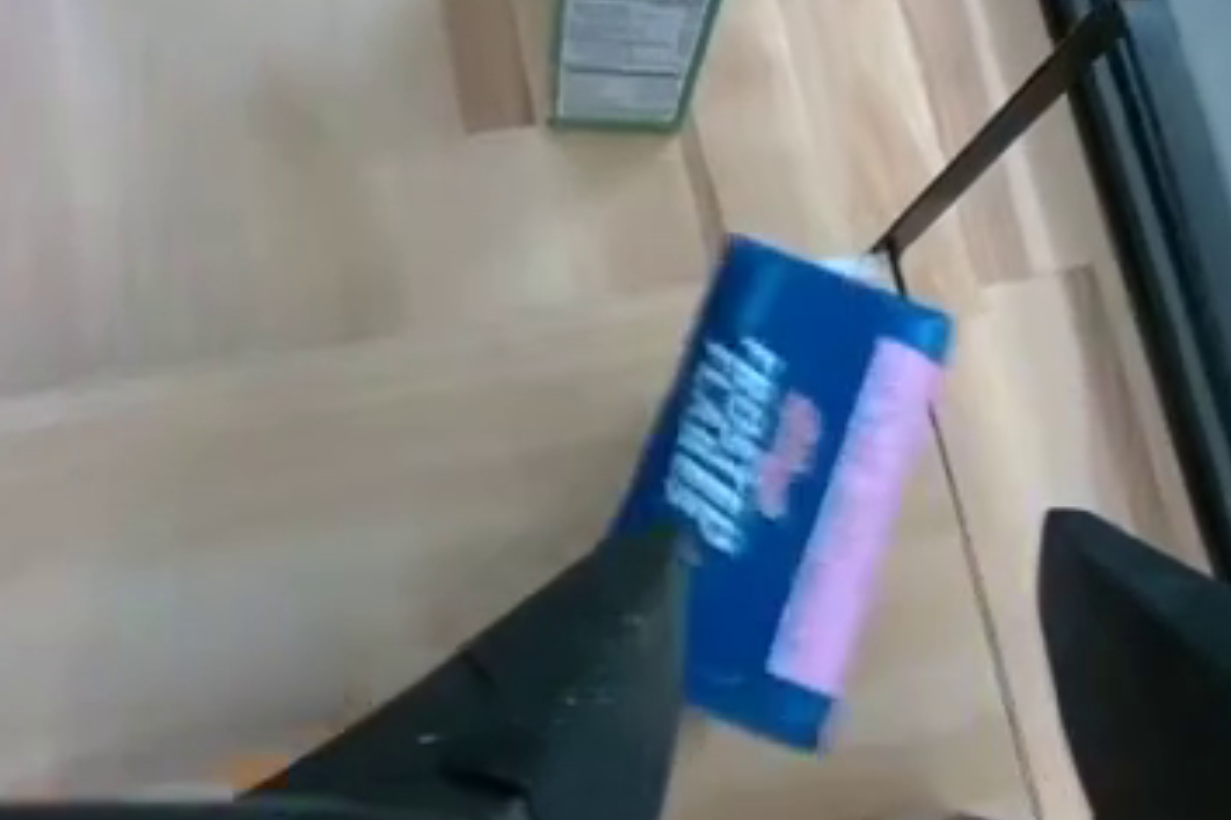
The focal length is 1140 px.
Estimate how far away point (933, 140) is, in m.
0.39
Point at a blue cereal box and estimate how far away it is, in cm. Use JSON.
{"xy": [794, 422], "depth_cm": 17.5}
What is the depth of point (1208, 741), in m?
0.07
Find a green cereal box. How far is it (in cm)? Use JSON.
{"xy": [624, 5], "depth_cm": 28.7}
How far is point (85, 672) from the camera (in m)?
0.25
